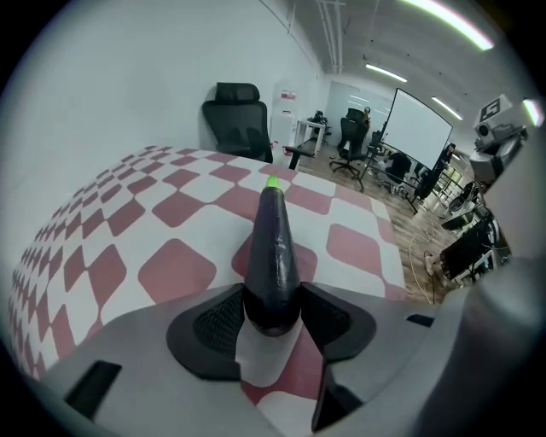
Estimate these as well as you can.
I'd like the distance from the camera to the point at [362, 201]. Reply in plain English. It's 23.3 centimetres away.
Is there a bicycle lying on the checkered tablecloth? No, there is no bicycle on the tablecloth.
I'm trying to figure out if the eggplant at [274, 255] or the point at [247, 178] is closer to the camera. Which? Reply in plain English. The nearer one is the eggplant at [274, 255].
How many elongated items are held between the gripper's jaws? Just one
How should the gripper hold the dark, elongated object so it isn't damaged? Grip it gently around the middle with just enough force to keep it from slipping.
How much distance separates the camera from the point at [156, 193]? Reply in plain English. Approximately 19.9 centimetres.
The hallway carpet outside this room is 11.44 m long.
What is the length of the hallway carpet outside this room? 11.44 m
